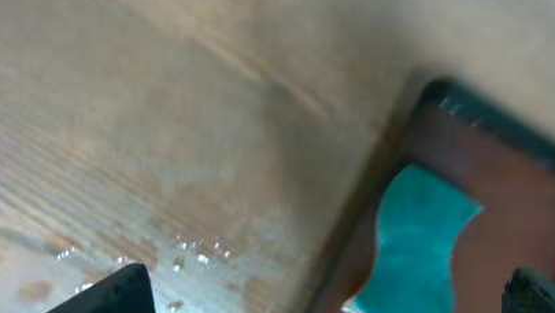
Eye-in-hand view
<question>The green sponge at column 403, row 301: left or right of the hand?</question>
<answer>right</answer>
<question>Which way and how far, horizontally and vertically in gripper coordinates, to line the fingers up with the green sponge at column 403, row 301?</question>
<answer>right: 53 mm, down: 175 mm</answer>
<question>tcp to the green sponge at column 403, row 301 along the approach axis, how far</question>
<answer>approximately 161 mm</answer>
